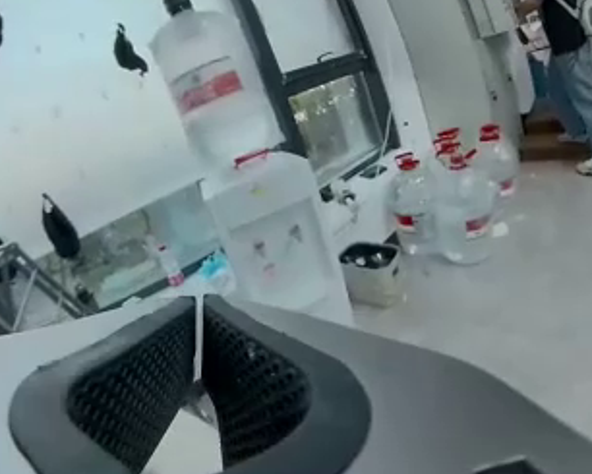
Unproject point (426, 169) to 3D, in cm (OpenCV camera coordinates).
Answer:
(66.0, -30.6, 147.4)

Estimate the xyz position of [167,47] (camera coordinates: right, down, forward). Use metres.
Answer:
(-0.311, -0.485, 0.598)

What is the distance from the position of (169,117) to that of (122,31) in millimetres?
469

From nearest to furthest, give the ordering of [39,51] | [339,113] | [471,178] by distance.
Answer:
[39,51]
[471,178]
[339,113]

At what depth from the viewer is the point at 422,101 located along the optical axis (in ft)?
6.096

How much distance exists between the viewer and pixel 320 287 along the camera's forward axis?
92.0cm

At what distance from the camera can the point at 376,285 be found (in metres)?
1.357

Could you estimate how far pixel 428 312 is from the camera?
4.301 feet

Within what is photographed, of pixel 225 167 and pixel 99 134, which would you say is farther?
pixel 99 134

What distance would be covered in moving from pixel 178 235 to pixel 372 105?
65.03 inches

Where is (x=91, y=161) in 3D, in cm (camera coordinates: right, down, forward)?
(-84.4, -28.6, 100.1)

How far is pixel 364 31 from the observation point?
178.3 cm

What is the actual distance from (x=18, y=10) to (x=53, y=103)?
47.8cm

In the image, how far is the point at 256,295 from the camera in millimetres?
870

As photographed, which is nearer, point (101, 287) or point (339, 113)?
point (101, 287)

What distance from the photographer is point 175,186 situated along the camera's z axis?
1273 millimetres

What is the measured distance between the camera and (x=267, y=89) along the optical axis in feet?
4.603

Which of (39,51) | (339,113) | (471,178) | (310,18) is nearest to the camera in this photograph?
(39,51)

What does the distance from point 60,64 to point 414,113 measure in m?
2.109

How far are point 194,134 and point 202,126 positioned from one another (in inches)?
1.72

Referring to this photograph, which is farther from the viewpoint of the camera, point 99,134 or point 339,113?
point 339,113

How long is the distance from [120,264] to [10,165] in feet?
2.153

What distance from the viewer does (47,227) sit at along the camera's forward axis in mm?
918
